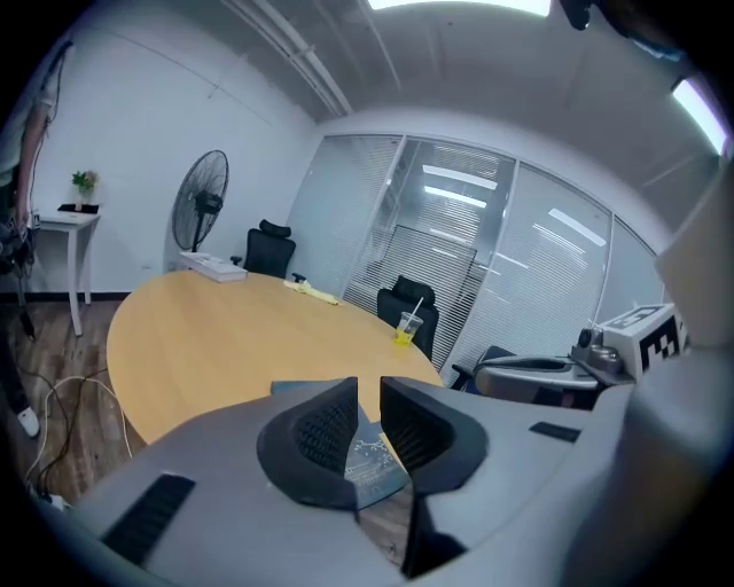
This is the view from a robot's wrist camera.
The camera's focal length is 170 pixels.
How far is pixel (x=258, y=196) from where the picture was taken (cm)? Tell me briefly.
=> 154.8 cm, roughly.
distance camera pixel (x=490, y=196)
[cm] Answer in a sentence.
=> It's 113.3 cm away.
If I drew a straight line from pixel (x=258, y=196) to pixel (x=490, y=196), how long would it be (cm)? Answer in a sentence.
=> I get 224.0 cm.
